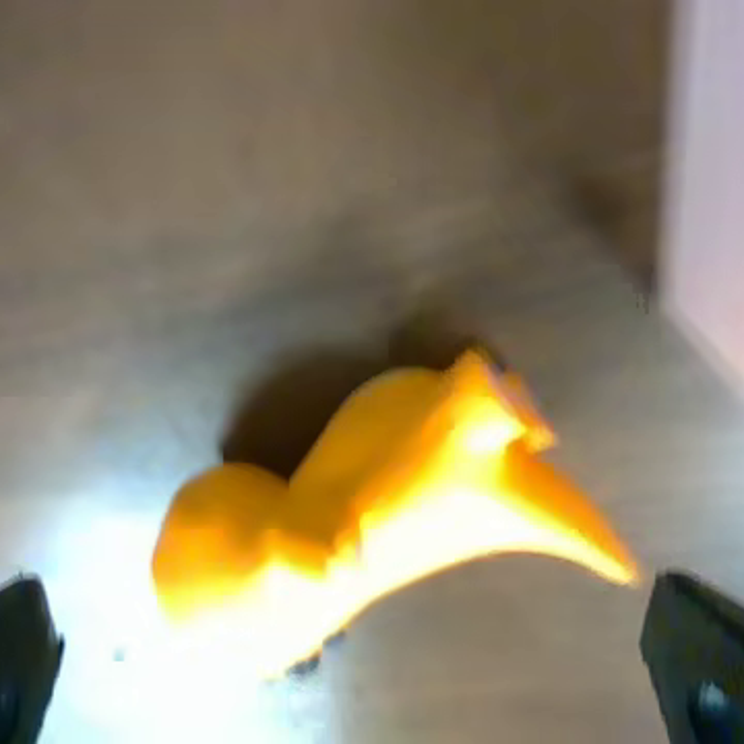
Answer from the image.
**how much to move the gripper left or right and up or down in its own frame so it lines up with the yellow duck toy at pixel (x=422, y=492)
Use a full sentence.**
To line the gripper up with the yellow duck toy at pixel (x=422, y=492) in its own frame, it should move 18 mm to the right and 38 mm down.

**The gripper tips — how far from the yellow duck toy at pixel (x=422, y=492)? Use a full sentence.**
Right now, the yellow duck toy at pixel (x=422, y=492) is 91 mm from the gripper tips.

